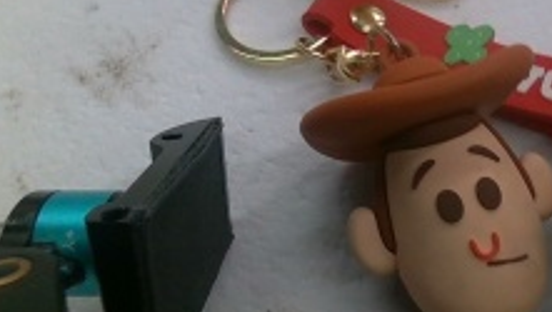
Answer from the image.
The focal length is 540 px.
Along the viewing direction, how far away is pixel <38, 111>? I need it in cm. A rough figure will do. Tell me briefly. Looking through the camera, pixel <38, 111> is about 12 centimetres away.
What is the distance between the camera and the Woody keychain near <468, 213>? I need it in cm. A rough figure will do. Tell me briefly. The Woody keychain near <468, 213> lies at roughly 8 centimetres from the camera.
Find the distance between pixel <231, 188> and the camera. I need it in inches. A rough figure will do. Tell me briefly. Relative to the camera, pixel <231, 188> sits at a depth of 4 inches.
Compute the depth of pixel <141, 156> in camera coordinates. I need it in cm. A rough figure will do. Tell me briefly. From the viewpoint of this photo, pixel <141, 156> is 12 centimetres away.
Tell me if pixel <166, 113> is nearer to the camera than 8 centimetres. nope
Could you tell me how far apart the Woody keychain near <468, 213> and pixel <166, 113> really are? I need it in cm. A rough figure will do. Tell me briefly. Between the Woody keychain near <468, 213> and pixel <166, 113>, the distance is 7 centimetres.
